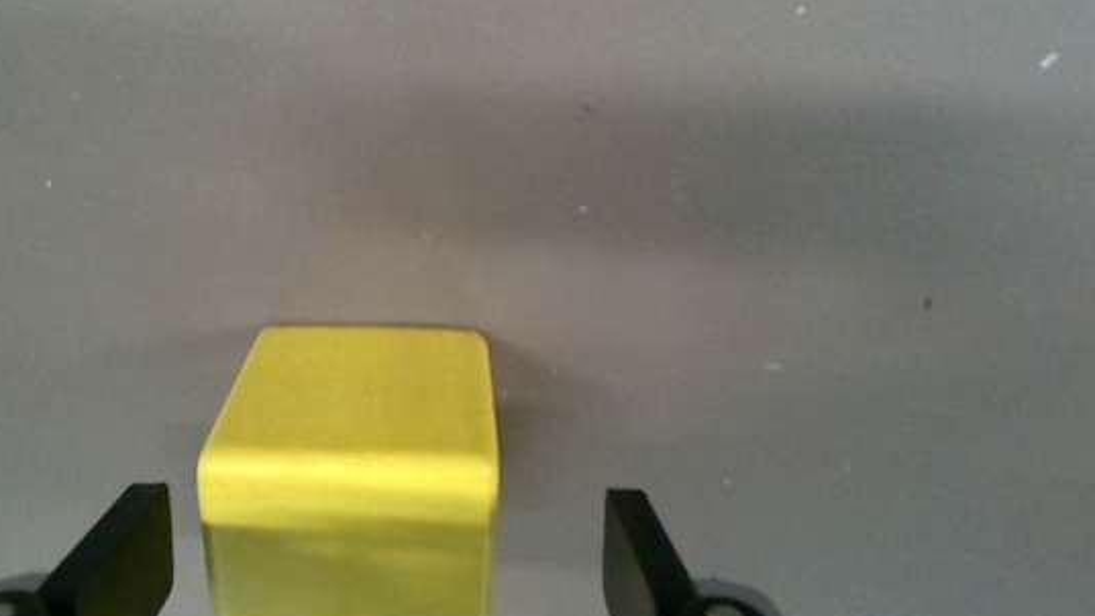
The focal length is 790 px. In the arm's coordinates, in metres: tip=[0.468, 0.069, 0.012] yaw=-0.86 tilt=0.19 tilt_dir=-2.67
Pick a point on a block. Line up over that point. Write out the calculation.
Block: pixel (351, 519)
Going straight down, the gripper lands at: (395, 512)
Gap right in the picture ≈ -0.003 m
Gap up in the picture ≈ 0.024 m
Picture right, in the arm's axes = (cos(yaw), sin(yaw)) = (cos(-0.86), sin(-0.86)) = (0.652, -0.758)
Picture up, in the arm's axes = (-sin(yaw), cos(yaw)) = (0.758, 0.652)
Move = gap right × picture right + gap up × picture up = -0.003 × (0.652, -0.758) + 0.024 × (0.758, 0.652) = (0.016, 0.018) m
Target = tip + move = (0.468, 0.069) + (0.016, 0.018) = (0.484, 0.087) m
Distance to move = √(0.016² + 0.018²) = 0.024 m
Lined up before moving (within 0.02 m)? 0.024 ≥ 0.02, so no
